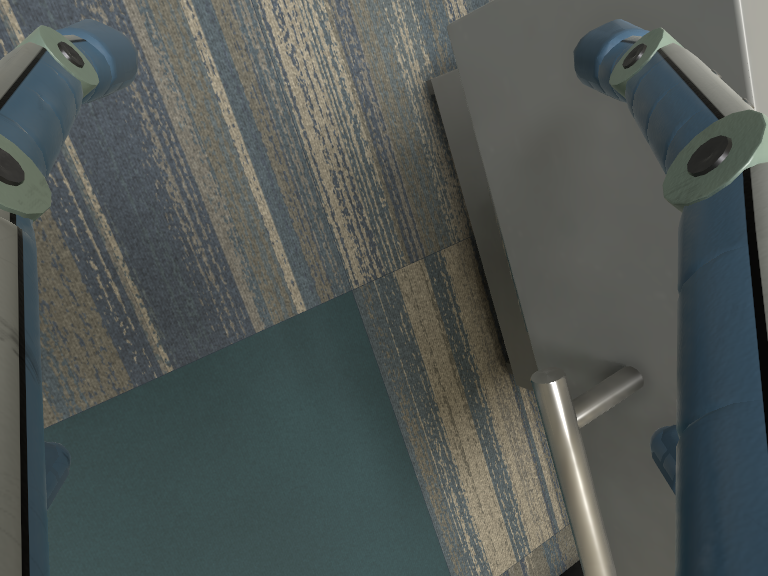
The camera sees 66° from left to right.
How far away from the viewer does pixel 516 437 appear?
87.8cm

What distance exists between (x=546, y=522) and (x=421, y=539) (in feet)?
0.746

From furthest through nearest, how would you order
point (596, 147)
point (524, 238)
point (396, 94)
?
point (396, 94), point (524, 238), point (596, 147)

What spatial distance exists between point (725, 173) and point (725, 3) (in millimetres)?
105

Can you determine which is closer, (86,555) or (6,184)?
(6,184)

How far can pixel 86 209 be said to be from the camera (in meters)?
0.593

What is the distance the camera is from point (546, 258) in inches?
9.43

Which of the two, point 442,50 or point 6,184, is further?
point 442,50

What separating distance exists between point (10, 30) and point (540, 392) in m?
0.597

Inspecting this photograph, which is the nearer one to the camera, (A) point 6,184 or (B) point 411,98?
(A) point 6,184

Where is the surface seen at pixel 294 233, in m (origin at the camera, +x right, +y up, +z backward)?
(-0.105, 0.064, -0.692)

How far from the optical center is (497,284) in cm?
75.5

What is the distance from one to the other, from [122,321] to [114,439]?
12.6 cm

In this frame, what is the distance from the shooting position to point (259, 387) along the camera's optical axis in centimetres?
69.2

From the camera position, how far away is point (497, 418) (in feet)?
2.815

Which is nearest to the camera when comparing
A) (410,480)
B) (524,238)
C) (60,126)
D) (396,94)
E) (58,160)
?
(60,126)

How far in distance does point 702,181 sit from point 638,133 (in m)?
0.122

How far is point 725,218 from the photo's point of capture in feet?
0.204

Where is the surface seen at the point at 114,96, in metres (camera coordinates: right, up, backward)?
(-0.270, 0.192, -0.594)

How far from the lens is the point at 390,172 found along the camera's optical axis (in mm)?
740

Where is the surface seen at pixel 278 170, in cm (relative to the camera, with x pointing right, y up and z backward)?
(-12.0, 13.4, -67.6)

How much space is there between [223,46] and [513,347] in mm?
503

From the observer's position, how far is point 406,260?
0.763 meters
